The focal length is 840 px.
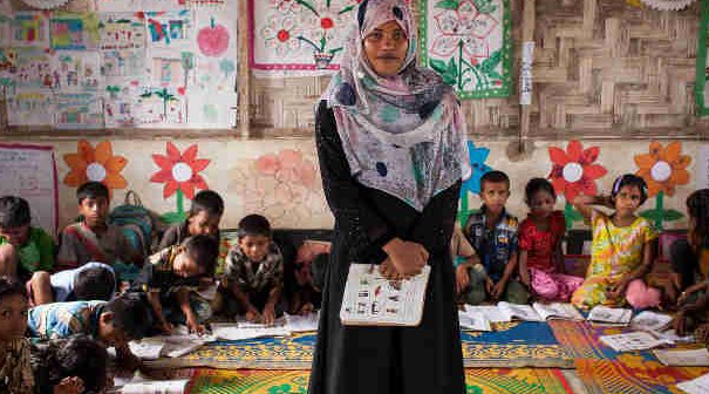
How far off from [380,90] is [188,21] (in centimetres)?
323

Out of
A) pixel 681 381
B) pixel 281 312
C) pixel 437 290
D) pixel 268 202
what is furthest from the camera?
pixel 268 202

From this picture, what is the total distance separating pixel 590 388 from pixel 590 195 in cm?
197

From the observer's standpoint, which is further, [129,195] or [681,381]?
[129,195]

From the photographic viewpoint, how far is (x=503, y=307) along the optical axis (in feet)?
16.5

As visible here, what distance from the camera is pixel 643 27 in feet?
18.2

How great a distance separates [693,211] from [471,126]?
1523 millimetres

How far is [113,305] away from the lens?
407cm

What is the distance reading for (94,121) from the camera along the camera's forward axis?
5673 millimetres

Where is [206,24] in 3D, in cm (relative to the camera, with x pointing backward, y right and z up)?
(-556, -97, 114)

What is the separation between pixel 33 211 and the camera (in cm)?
576

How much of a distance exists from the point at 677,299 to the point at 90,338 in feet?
11.2

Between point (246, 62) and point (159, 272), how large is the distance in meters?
1.68

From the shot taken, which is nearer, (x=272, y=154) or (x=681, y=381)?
(x=681, y=381)

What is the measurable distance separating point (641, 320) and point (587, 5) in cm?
210

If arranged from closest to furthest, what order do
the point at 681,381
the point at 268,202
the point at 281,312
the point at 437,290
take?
1. the point at 437,290
2. the point at 681,381
3. the point at 281,312
4. the point at 268,202

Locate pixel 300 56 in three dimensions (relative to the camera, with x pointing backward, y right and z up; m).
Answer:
(-5.60, -0.36, 0.93)

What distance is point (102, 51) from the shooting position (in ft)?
18.3

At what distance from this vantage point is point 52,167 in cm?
572

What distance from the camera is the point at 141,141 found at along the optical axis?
224 inches

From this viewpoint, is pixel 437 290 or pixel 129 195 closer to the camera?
pixel 437 290

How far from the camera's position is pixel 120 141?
5.69 metres

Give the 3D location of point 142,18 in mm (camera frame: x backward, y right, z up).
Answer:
(-5553, -1398, 1177)
